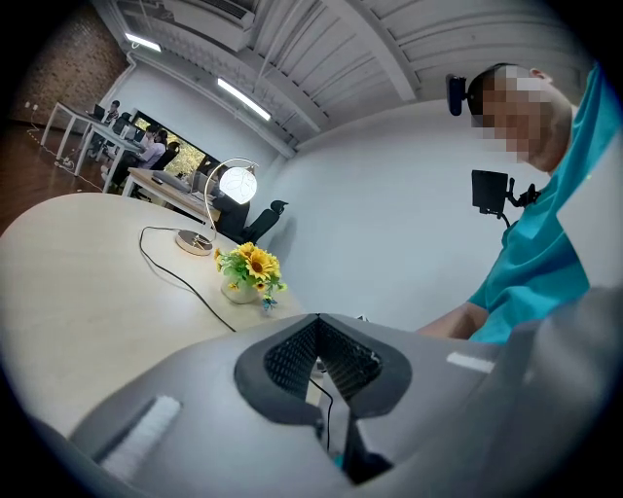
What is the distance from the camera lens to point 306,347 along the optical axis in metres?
0.081

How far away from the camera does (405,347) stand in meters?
0.056

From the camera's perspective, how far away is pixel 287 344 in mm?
66

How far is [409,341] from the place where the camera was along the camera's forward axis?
0.059m

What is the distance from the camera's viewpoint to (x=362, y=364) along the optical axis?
58 mm

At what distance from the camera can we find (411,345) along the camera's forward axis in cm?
5.7

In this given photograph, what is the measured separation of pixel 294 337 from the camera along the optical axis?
7.1 centimetres
